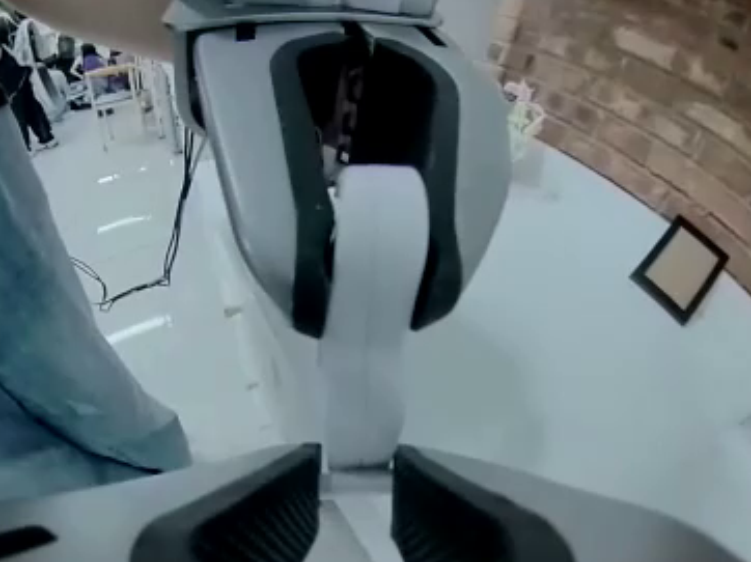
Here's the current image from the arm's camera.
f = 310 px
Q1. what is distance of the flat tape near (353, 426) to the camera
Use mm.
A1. About 83 mm.

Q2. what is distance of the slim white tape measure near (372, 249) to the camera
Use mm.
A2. About 74 mm.

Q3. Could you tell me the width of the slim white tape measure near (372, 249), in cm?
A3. About 2.3 cm.

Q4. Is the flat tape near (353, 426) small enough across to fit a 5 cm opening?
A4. Yes.

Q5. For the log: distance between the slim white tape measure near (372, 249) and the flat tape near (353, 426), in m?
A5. About 0.048 m.

